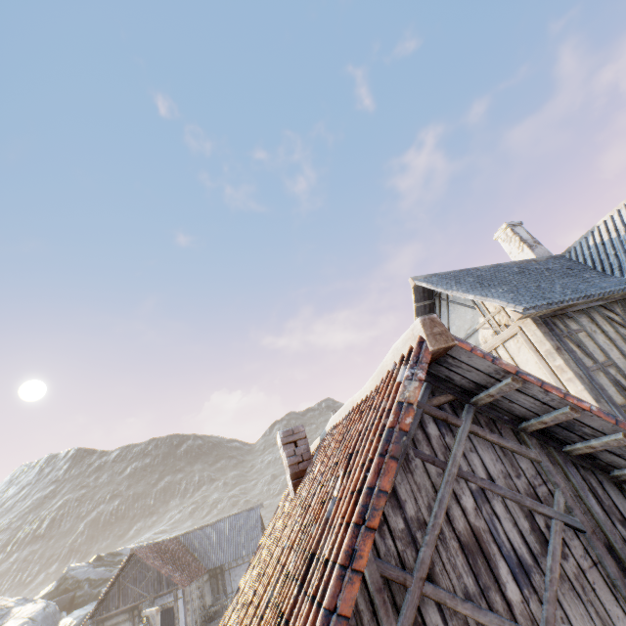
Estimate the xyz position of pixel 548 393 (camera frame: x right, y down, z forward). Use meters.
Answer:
(2.00, 0.69, 2.66)

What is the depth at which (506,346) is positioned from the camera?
27.4ft

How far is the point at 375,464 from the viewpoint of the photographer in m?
2.12

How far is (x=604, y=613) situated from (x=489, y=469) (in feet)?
3.87

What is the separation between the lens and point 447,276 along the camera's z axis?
10.5 m

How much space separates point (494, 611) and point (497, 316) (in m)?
7.60

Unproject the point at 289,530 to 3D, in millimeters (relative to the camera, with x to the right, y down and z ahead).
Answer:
(-327, 2969, 4270)

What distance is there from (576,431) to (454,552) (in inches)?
61.6

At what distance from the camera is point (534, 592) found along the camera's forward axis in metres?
2.40

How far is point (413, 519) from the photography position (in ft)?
8.27

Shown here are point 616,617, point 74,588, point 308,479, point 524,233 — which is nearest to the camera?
point 616,617

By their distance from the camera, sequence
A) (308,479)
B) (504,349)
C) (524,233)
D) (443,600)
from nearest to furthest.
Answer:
(443,600) → (308,479) → (504,349) → (524,233)

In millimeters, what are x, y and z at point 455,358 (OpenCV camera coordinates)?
(1303, 416, 2865)

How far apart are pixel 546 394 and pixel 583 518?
3.80 ft

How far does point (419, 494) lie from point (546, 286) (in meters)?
8.97

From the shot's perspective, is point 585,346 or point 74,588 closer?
point 585,346

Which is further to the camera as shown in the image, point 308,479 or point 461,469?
point 308,479

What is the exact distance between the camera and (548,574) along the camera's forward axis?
246 cm

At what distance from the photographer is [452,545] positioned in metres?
2.47

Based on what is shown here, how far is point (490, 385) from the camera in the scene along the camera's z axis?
2920mm

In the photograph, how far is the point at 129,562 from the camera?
20.8 meters

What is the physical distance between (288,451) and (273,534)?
57.7 inches

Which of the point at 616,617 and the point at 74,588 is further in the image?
the point at 74,588
